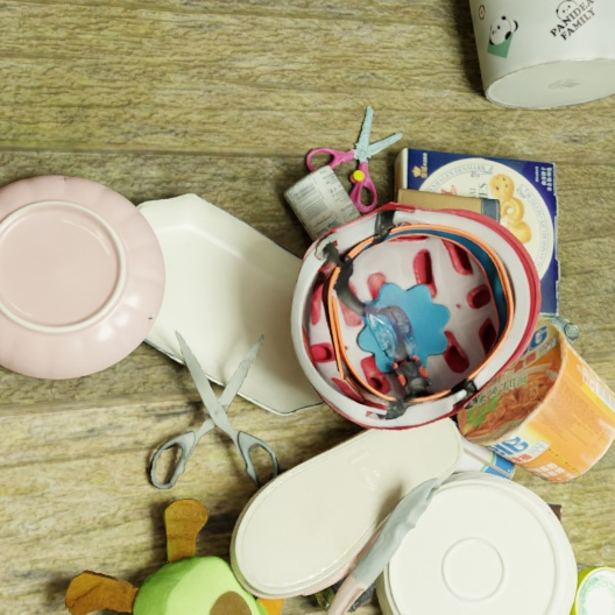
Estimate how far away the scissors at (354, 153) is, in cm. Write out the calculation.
Opposite edges: (401, 135), (350, 198)
Real span across the line of sight ≈ 8.9 cm
Apparent span = sqrt((401 - 350)^2 + (198 - 135)^2) = 81 px
Focal length ≈ 1070 px
Depth = focal length * real span / apparent span = 1070 * 8.9 / 81 = 117.6 cm
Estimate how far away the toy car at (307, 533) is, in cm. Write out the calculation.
Opposite edges: (240, 517), (385, 517)
Real span across the line of sight ≈ 14.3 cm
Apparent span = 385 - 240 = 145 px
Depth = focal length * real span / apparent span = 1070 * 14.3 / 145 = 105.5 cm
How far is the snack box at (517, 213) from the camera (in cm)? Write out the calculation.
Opposite edges: (395, 198), (556, 198)
Real span across the line of sight ≈ 17.9 cm
Apparent span = 556 - 395 = 161 px
Depth = focal length * real span / apparent span = 1070 * 17.9 / 161 = 119.0 cm
